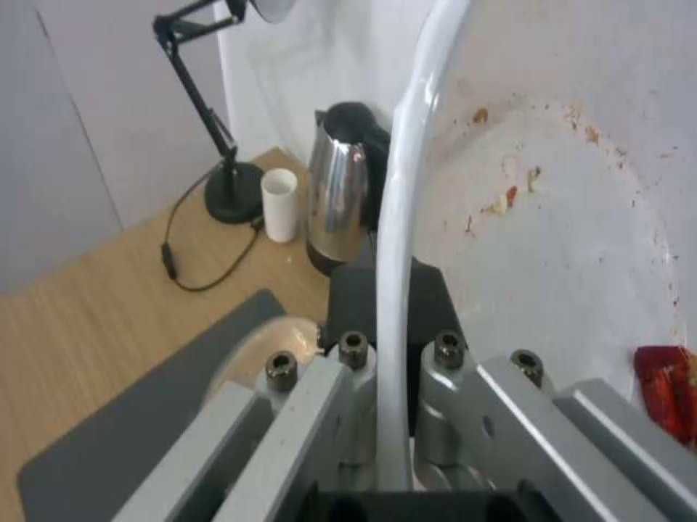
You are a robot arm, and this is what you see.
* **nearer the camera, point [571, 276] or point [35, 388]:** point [571, 276]
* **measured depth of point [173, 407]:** 21.0 inches
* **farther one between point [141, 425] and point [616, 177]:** point [141, 425]
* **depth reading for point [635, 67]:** 6.6 inches
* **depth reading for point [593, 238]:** 7.6 inches
